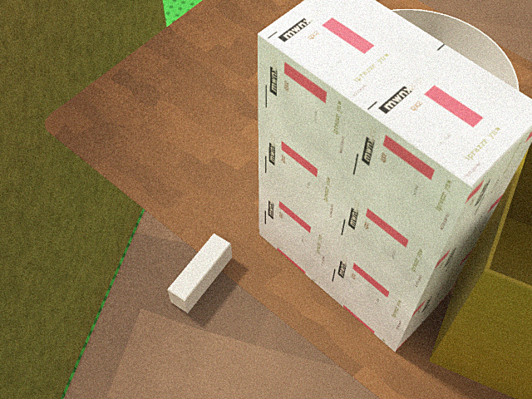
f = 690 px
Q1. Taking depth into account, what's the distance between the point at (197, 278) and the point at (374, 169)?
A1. 17.4cm

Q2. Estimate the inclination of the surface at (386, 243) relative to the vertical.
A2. 0°

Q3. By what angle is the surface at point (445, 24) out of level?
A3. 90°

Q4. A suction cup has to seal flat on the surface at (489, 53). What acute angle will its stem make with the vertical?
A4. 89°

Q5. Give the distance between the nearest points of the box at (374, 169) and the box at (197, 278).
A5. 2.7cm

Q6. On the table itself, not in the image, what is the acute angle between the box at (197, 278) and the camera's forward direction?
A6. 34°

